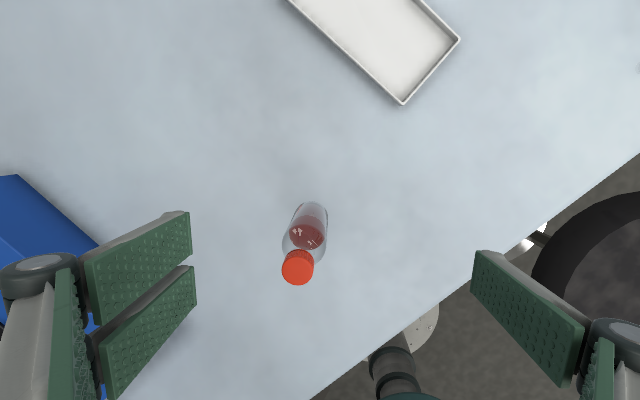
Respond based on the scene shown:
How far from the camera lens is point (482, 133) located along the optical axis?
1.249 feet

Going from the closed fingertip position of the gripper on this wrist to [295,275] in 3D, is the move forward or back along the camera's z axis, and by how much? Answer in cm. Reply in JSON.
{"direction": "forward", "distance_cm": 8.1}

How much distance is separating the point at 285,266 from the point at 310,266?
2.2 centimetres

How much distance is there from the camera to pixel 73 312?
0.252ft

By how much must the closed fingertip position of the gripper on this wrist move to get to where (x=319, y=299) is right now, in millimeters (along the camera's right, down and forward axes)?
(-7, 115, 275)

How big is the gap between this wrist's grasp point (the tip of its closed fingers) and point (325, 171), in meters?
0.243

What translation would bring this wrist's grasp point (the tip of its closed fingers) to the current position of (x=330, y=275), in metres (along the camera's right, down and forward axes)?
(0.010, 0.075, 0.265)

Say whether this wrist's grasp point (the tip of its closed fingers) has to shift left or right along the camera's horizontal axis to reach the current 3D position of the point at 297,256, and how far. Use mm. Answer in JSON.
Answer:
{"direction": "left", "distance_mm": 26}

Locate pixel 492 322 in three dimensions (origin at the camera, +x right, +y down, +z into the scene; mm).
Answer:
(825, 586, 1382)

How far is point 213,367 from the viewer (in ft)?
1.588

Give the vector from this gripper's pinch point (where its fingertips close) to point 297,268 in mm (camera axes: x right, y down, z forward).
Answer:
(-26, 21, 80)

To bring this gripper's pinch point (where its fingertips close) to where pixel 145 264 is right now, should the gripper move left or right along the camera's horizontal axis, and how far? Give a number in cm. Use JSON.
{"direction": "left", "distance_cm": 8.5}

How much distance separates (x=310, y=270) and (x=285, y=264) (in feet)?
0.073

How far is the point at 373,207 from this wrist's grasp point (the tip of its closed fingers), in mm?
250

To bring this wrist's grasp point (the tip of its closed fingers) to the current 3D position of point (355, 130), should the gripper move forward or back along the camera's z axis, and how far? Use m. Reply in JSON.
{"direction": "forward", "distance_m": 0.216}

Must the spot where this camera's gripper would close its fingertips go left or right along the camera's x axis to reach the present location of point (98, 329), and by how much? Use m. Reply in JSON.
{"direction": "left", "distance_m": 0.103}

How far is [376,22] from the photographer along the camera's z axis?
0.354 m

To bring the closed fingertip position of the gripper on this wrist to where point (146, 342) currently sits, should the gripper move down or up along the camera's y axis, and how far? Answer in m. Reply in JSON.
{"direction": "down", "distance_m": 0.026}

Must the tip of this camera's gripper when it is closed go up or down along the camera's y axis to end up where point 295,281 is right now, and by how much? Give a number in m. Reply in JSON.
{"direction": "down", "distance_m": 0.033}

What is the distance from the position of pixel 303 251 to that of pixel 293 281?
27 millimetres
